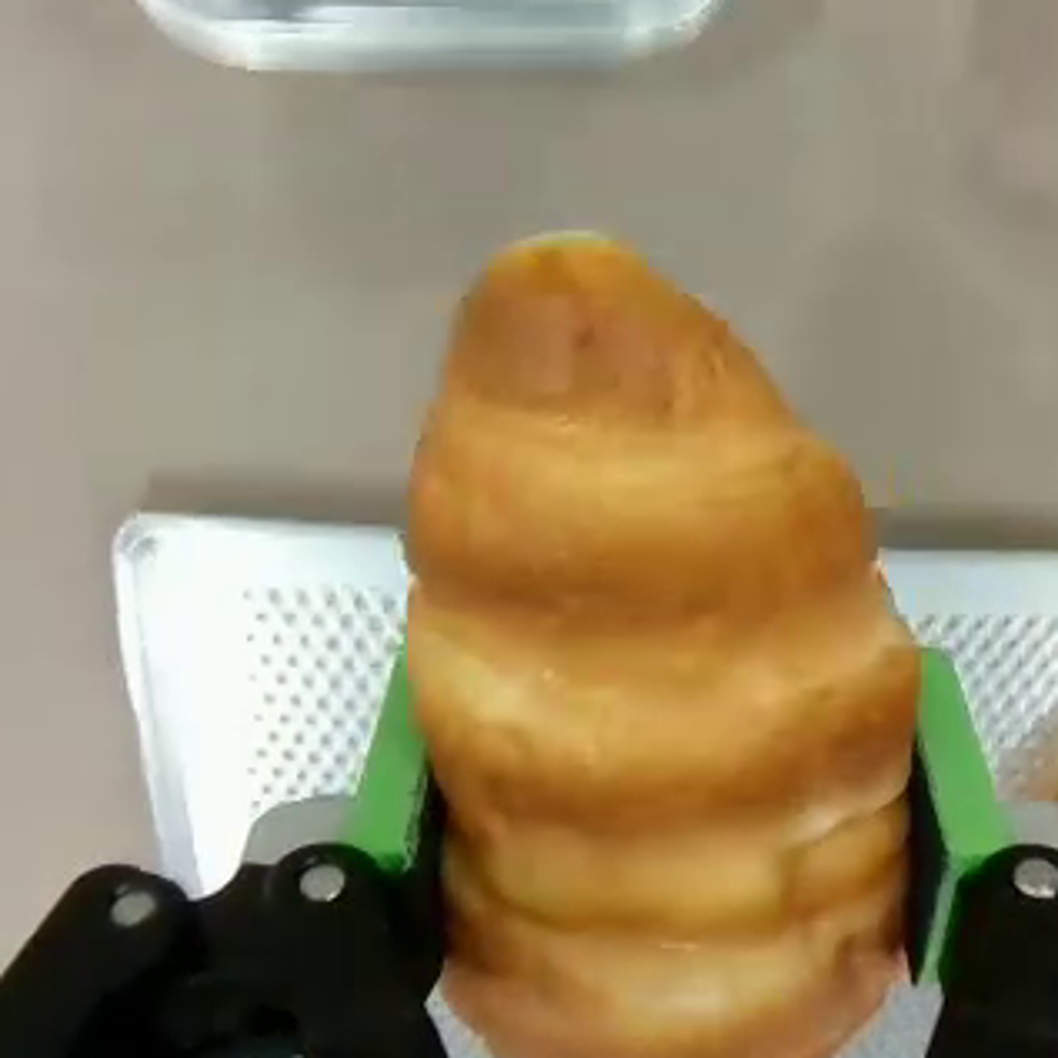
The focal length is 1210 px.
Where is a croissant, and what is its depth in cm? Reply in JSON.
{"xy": [662, 665], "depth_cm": 10.5}
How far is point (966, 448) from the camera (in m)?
0.324
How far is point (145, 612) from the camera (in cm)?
32.1
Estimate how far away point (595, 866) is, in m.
0.104
